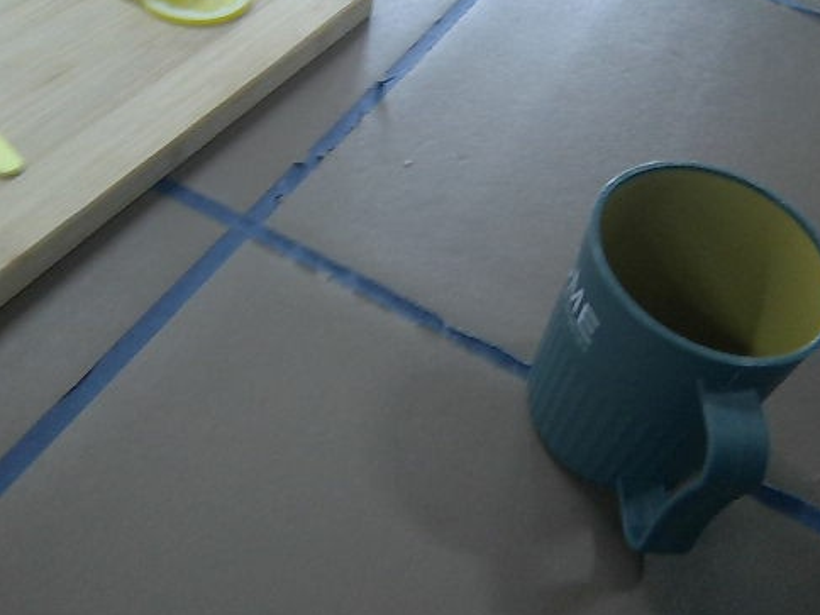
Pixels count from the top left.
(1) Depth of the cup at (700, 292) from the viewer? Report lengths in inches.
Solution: approximately 12.1 in
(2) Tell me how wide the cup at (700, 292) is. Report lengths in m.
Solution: approximately 0.071 m
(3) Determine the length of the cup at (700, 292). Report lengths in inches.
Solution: approximately 4.7 in
